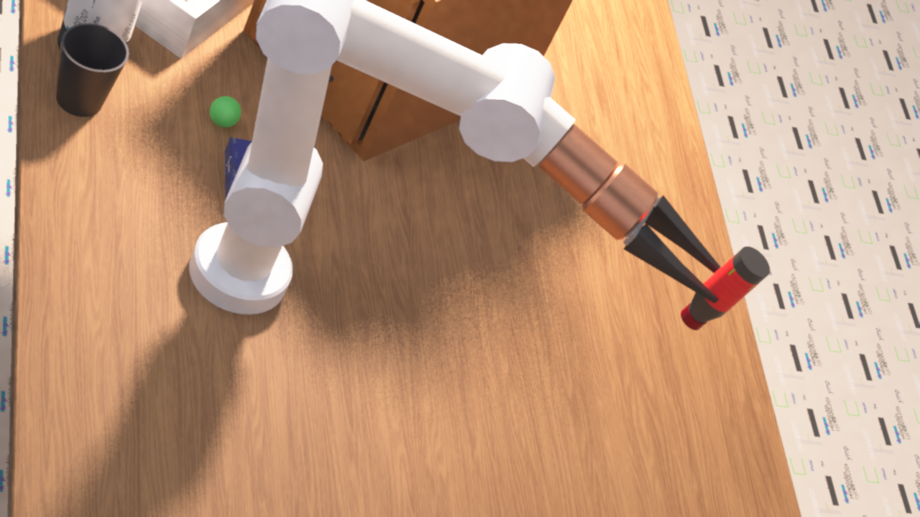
Input: Has the bottle @ 727,287 got more than 20 ft of space between it and the camera? (yes/no)
Output: no
Input: Pixel 633,507 is how far from the camera? A rough figure will do. Tell me briefly.
Output: Roughly 8 ft.
Input: Say the depth of the cup @ 88,67. A rough figure will do. Tell me briefly.
Output: 9 ft, roughly.
Input: How far away does pixel 240,262 sit from the point where this was shot? A rough figure will do. Tell me briefly.
Output: Close to 8 ft.
Input: how far away is the bottle @ 727,287 from the cup @ 88,67
A rough figure will do. Tell me briefly.
Output: About 3 ft apart.
Input: Are the camera and pixel 172,198 separated by more than 16 ft? (yes/no)
Output: no
Input: Is the distance from the camera to pixel 32,424 smaller than the distance from the camera to the ball @ 225,111? (yes/no)
Output: yes
